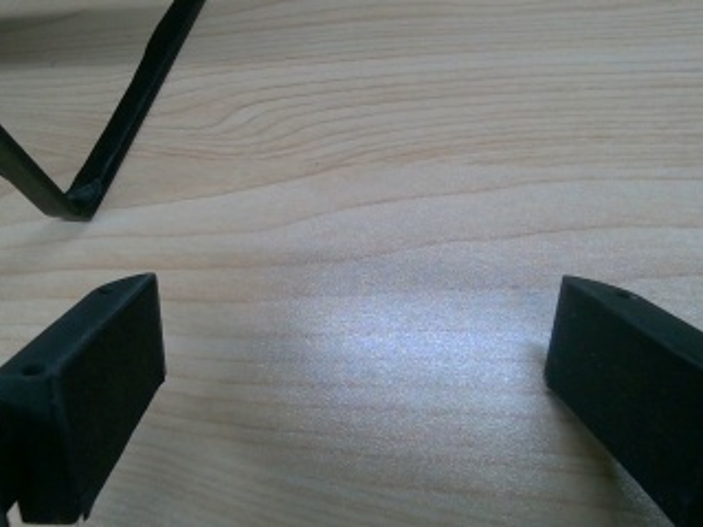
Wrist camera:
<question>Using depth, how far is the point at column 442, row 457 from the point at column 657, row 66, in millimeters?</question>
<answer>Approximately 202 millimeters</answer>
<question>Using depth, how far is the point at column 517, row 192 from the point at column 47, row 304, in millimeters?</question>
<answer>Approximately 218 millimeters</answer>
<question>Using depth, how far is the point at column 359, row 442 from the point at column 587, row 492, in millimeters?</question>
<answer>Approximately 73 millimeters</answer>
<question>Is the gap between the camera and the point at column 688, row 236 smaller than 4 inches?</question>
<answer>Nope</answer>
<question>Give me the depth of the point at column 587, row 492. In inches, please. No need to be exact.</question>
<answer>Approximately 6 inches</answer>
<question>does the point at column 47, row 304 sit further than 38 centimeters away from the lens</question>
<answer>Nope</answer>
